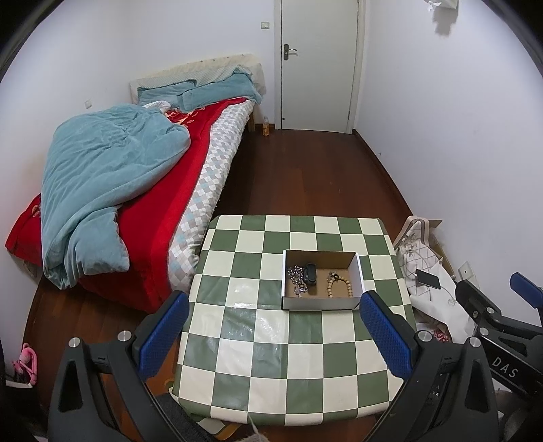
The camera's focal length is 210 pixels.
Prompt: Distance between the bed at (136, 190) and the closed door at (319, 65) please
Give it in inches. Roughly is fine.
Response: I get 81 inches.

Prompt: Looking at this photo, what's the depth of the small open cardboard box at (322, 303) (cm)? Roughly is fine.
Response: 41 centimeters, roughly.

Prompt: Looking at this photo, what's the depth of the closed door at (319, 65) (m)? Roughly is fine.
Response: 1.58 meters.

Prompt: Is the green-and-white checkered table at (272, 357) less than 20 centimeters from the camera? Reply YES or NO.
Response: NO

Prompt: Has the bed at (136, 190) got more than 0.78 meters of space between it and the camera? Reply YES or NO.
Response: NO

